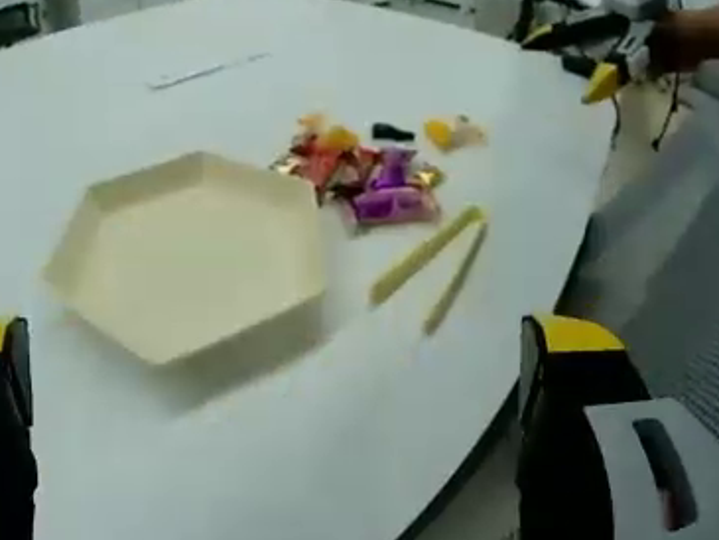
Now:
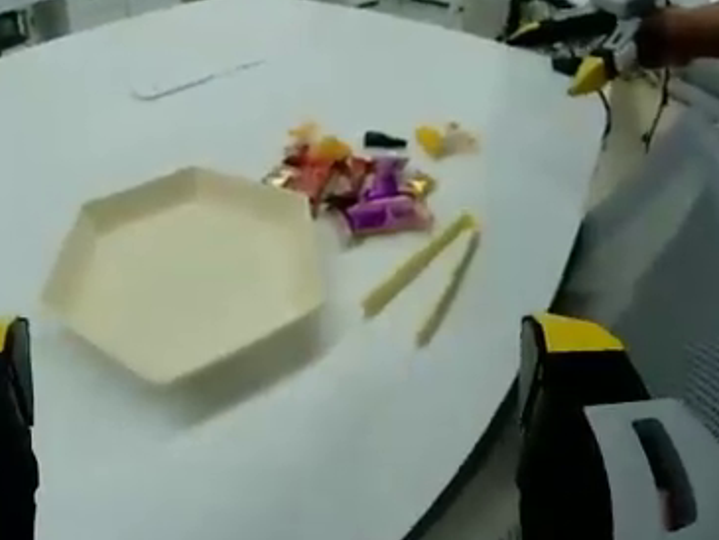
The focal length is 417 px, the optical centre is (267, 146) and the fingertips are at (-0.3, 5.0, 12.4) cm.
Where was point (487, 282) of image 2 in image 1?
[495, 274]
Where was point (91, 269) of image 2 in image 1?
[95, 249]
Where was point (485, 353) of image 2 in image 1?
[492, 344]
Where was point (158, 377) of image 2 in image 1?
[156, 358]
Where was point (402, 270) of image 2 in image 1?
[409, 260]
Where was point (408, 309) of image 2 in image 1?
[415, 298]
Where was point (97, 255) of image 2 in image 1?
[101, 236]
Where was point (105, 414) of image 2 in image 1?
[104, 396]
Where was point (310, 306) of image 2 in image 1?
[313, 291]
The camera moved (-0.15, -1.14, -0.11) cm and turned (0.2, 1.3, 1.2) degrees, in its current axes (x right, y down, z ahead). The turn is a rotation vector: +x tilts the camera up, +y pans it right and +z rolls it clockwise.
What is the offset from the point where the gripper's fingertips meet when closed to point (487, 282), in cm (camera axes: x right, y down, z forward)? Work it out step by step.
Match in image 1: (495, 274)
Lens distortion: too large to triangulate
Estimated depth ≈ 29.1 cm
Right of the camera ≈ 17.8 cm
Down from the camera ≈ 11.1 cm
From the fingertips = (right, down, depth) − fingertips = (17.8, 11.1, 29.1) − (-0.3, 5.0, 12.4) = (18.1, 6.1, 16.7) cm
If I closed now, would that point be between the fingertips? no
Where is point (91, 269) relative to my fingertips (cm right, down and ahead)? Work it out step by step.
Match in image 1: (95, 249)
Lens distortion: too large to triangulate
Estimated depth ≈ 31.0 cm
Right of the camera ≈ -14.4 cm
Down from the camera ≈ 10.1 cm
From the fingertips = (right, down, depth) − fingertips = (-14.4, 10.1, 31.0) − (-0.3, 5.0, 12.4) = (-14.1, 5.1, 18.6) cm
If I closed now, would that point be between the fingertips? no
